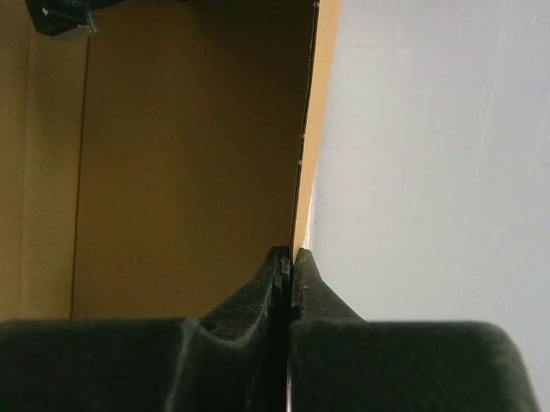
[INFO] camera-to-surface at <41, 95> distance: 0.176 m
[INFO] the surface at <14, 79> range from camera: 0.165 m
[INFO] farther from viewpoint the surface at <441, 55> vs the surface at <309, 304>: the surface at <441, 55>
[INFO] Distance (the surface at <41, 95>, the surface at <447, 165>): 0.483 m
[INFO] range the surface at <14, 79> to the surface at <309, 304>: 0.160 m
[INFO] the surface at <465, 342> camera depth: 0.031 m
